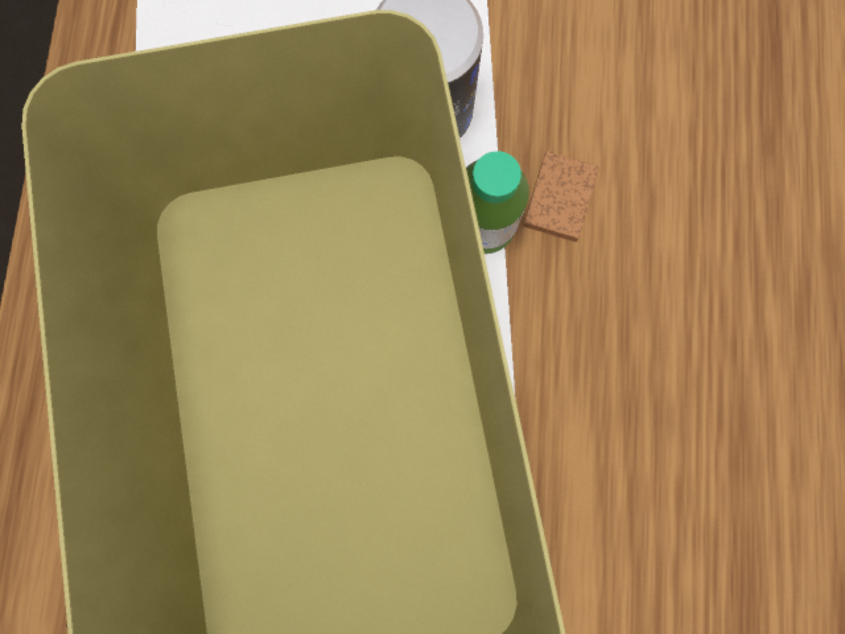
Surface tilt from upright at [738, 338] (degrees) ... 90
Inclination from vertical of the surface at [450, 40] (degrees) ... 90
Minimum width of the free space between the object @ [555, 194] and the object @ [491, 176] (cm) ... 0.5
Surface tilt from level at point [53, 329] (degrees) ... 90
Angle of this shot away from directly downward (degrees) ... 11
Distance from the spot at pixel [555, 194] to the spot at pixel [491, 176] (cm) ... 10.9
